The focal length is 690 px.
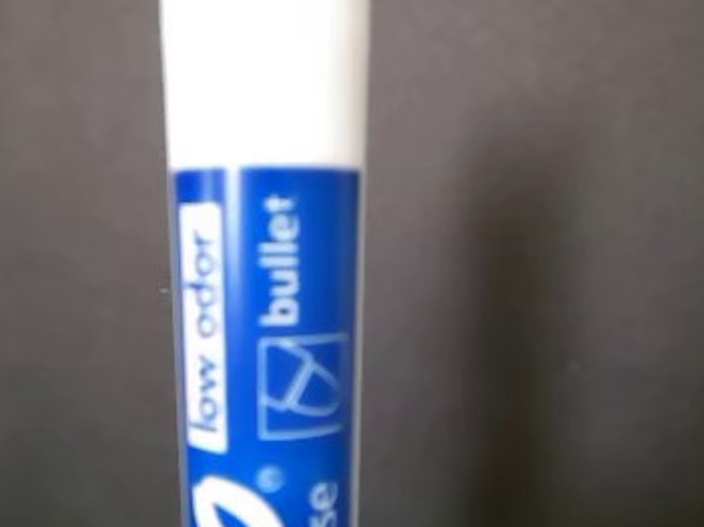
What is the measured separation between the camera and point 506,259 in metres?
0.129

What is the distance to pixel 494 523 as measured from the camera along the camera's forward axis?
0.144 metres

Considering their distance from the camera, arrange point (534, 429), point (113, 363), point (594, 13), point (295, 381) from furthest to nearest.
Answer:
point (113, 363), point (534, 429), point (594, 13), point (295, 381)

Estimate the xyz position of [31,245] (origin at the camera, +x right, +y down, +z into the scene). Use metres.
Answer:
(-0.073, -0.004, 0.156)

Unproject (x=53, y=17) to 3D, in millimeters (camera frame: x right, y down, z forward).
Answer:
(-58, -48, 139)

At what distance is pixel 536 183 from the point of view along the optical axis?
12.4cm

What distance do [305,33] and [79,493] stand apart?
0.151m

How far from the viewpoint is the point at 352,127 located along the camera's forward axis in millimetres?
72

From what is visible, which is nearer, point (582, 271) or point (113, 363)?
point (582, 271)

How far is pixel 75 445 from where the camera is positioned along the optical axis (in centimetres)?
17.0

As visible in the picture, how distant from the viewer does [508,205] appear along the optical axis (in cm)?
12.6

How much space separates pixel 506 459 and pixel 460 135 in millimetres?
64

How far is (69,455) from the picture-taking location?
172mm

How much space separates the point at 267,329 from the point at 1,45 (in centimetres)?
11.1

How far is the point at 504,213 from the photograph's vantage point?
0.416ft

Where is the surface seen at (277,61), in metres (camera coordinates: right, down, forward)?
(-0.007, -0.019, 0.068)

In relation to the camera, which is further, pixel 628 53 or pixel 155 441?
pixel 155 441

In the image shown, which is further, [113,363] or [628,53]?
[113,363]

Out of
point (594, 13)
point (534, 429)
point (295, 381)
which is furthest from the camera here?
point (534, 429)

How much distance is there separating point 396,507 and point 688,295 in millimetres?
72

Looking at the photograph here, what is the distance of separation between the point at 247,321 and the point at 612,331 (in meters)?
0.082

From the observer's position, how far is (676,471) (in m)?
0.131

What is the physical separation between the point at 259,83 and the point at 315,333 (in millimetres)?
25
